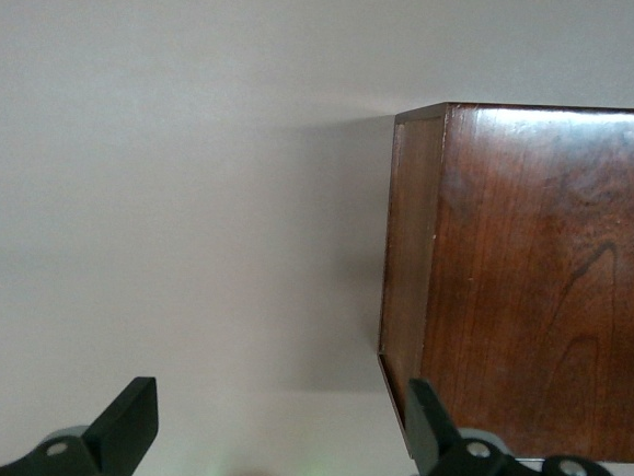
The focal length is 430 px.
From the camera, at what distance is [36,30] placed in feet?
1.71

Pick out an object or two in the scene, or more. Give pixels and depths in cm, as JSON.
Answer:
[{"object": "box", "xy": [523, 269], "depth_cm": 38.3}]

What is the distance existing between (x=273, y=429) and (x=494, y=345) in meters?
0.40

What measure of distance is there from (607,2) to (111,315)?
777 mm

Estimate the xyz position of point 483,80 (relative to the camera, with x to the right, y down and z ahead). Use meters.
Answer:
(0.213, -0.202, 0.548)

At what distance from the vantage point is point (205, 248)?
0.59 metres

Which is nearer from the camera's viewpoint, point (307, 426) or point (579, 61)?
point (579, 61)

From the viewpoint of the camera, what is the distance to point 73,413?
0.64 metres

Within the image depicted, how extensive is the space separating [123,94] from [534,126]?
47.9 centimetres

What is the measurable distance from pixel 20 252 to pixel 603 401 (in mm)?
732

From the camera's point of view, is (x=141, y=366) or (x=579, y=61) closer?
(x=579, y=61)

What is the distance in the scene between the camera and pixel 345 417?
0.65 metres

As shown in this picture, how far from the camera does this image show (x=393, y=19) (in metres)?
0.53

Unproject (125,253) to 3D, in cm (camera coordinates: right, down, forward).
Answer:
(-26.9, 2.2, 58.8)

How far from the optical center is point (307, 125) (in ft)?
1.82

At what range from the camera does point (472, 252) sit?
1.243 feet

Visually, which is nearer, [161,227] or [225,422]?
[161,227]

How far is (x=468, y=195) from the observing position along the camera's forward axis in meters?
0.37
